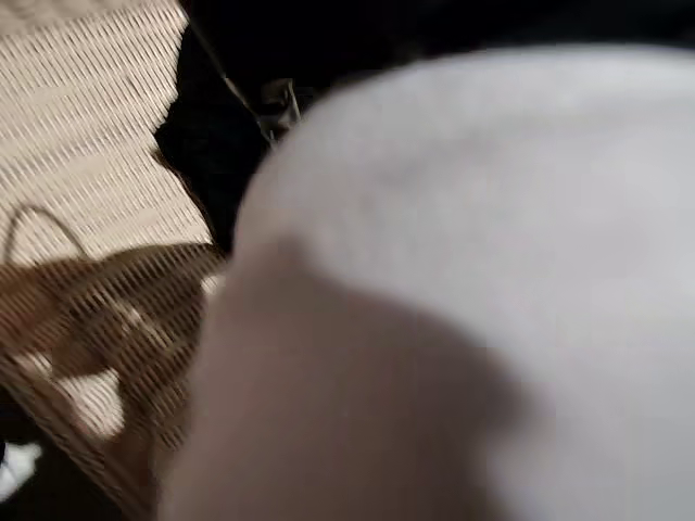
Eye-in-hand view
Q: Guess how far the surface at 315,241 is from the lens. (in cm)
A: Approximately 7.8cm.
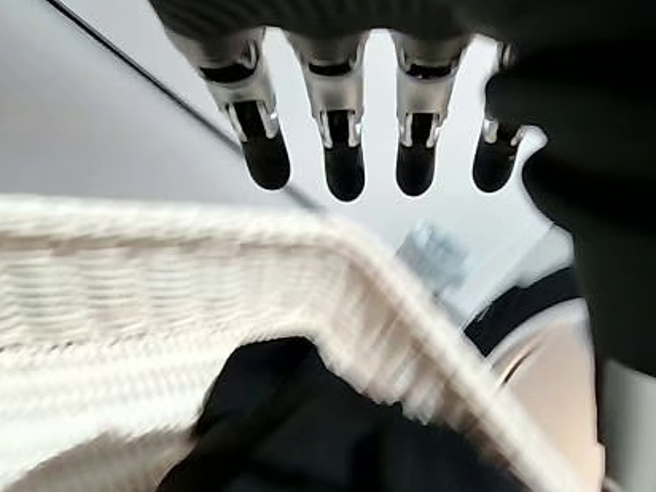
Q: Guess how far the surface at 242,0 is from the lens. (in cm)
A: Approximately 8.6cm.
